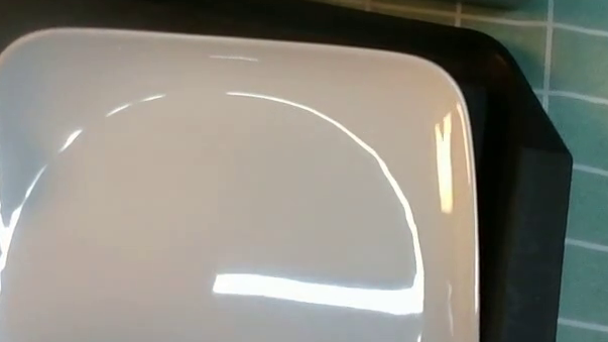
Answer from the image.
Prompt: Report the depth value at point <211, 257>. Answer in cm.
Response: 42.3

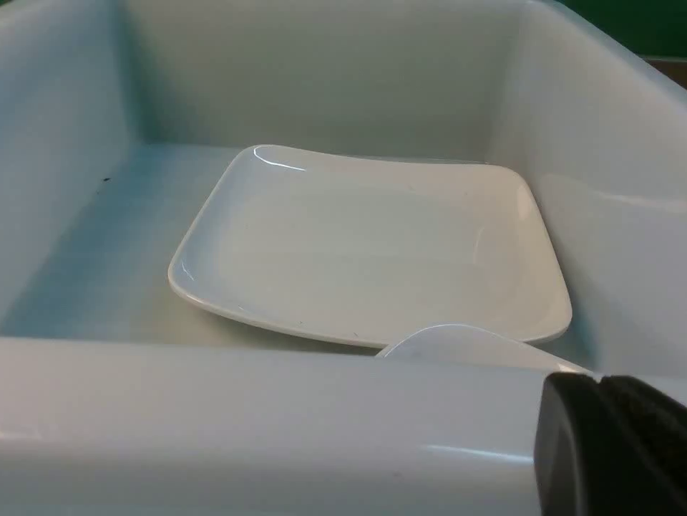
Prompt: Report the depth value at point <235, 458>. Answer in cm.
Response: 13.2

